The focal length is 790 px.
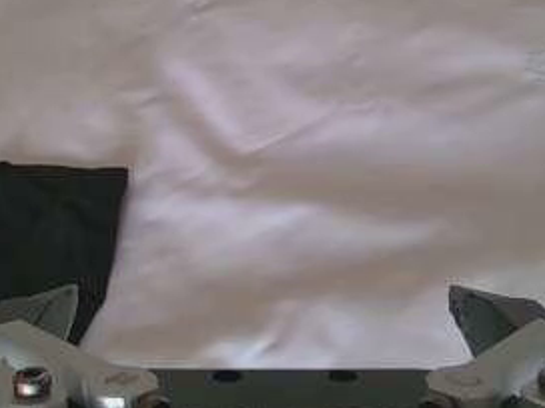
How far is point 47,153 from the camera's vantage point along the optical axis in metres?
0.572

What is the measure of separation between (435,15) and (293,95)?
0.349 feet

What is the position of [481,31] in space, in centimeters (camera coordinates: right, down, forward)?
(12.8, -10.7, 48.0)

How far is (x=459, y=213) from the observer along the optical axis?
0.391 m

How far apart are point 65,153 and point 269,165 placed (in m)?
0.174

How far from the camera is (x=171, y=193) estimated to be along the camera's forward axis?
496 mm

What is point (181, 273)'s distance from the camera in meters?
0.444

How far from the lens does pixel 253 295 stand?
409 mm

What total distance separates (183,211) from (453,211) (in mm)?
167

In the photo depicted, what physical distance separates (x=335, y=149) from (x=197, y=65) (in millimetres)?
164

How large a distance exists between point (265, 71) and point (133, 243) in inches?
6.02

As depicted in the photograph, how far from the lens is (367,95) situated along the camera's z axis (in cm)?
48.1

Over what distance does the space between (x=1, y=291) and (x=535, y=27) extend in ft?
1.194

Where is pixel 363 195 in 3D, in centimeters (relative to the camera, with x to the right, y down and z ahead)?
(4.8, -0.6, 42.7)

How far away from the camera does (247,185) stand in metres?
0.471

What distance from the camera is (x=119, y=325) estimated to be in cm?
43.6

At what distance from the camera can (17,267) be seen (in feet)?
1.639

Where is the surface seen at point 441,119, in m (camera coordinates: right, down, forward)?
(0.094, -0.048, 0.443)
